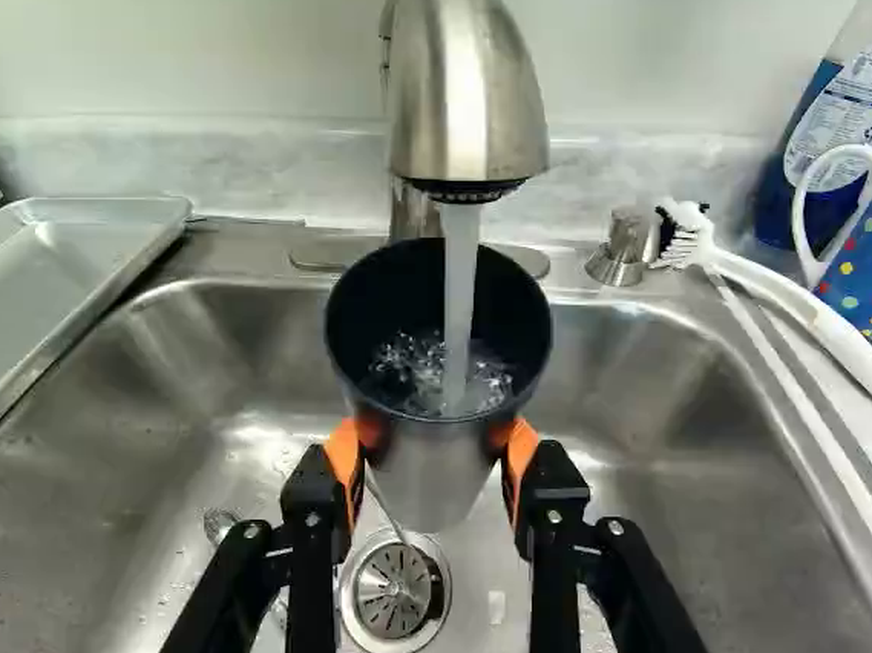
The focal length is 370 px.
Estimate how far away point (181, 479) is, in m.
0.407
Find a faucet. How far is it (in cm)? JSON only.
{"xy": [462, 94], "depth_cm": 10.1}
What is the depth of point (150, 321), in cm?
34.3
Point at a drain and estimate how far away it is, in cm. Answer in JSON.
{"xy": [396, 586], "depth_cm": 37.7}
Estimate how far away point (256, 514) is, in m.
0.411
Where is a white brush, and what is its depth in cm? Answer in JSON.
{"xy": [693, 247], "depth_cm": 33.7}
